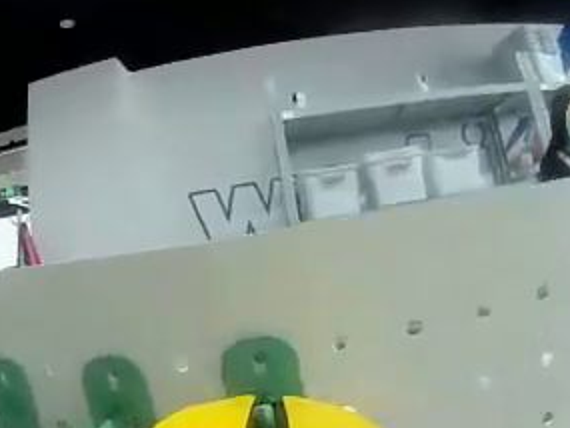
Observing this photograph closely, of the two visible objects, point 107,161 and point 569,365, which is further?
point 107,161

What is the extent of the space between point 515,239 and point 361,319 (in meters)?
0.062

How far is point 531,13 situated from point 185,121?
9.470 feet

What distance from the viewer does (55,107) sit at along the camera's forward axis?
2.570 meters

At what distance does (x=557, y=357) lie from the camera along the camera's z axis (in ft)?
0.425

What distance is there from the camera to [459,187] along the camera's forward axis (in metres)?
2.018

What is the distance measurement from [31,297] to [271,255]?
0.295 feet

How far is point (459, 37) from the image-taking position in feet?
9.265

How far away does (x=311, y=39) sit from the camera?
281.1cm

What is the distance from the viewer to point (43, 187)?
248.9cm

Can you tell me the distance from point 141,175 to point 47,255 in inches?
32.51

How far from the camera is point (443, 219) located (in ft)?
0.446

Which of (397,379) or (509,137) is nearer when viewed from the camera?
(397,379)

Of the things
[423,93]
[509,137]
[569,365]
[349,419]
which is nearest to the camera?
[349,419]

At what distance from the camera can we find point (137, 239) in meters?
2.548

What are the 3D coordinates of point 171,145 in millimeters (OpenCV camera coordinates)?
(-749, -454, 2701)

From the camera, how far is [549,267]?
5.25 inches

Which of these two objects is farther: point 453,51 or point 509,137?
point 453,51

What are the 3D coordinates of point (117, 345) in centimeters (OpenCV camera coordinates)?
(-5.7, 4.5, 13.2)

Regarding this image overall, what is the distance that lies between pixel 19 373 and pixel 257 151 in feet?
8.627

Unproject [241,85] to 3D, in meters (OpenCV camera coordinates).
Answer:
(-0.292, -0.870, 2.761)

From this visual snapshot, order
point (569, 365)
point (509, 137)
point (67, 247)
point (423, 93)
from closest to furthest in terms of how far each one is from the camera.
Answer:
point (569, 365) < point (423, 93) < point (67, 247) < point (509, 137)

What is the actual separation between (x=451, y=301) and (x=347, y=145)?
2554 mm
